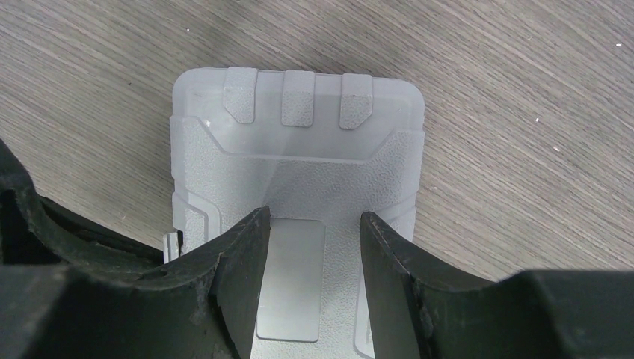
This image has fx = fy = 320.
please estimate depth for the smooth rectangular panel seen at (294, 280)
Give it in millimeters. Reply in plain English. It's 157 millimetres away.
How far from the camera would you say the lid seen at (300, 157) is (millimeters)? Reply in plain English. 145 millimetres from the camera.
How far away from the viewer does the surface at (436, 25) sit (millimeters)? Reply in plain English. Depth: 179 millimetres.
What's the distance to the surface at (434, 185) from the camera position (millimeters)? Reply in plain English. 196 millimetres.
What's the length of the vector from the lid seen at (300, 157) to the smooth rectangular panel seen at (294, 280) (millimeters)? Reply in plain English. Just about 61 millimetres.
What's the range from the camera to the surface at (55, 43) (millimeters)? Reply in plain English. The camera is 180 millimetres from the surface at (55, 43).
